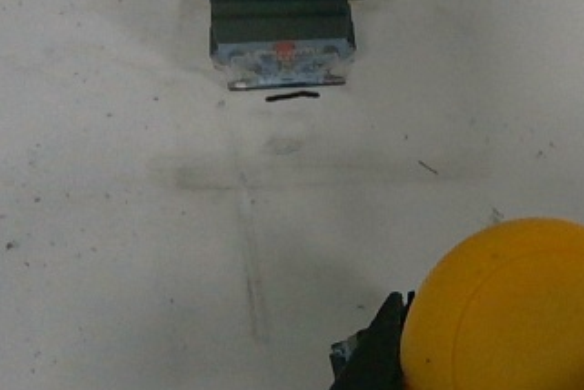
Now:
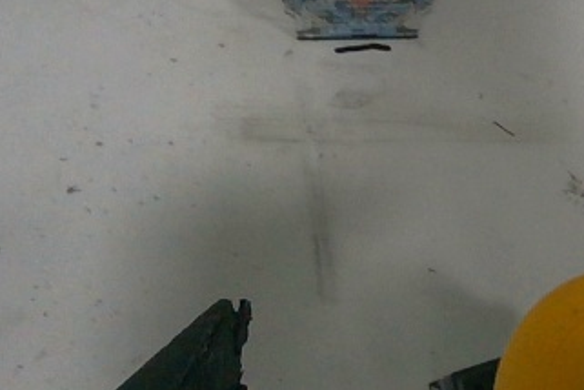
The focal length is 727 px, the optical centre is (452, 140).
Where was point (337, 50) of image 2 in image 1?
[268, 98]
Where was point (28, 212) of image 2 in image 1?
out of view
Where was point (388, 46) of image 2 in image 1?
[317, 93]
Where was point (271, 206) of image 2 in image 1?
[206, 253]
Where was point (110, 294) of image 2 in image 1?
[49, 344]
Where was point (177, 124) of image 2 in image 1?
[113, 177]
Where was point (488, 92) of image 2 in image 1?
[413, 133]
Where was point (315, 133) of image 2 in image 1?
[247, 180]
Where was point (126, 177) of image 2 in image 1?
[64, 231]
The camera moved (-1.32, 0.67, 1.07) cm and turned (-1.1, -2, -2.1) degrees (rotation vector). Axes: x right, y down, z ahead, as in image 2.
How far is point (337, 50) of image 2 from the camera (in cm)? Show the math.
Same point in image 1: (268, 98)
Lens distortion: small
With the camera's turn undone = (268, 98) rotated by (1.1, 2, 2.1) degrees = (296, 78)
Parallax in x = 296 - 337 = -41 px
Pixels from centre = 296 - 452 = -156 px
Depth = (focal length · move right - pixels from centre · move ahead) / parallax = (727 · (-1.32) - (-156) · 1.07) / (-41) = (-959.64 - (-166.92)) / (-41) = -792.72 / (-41) = 19.3 cm
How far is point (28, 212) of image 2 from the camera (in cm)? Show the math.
Same point in image 1: out of view, so can't triangulate
Estimated depth ≈ 16.2 cm
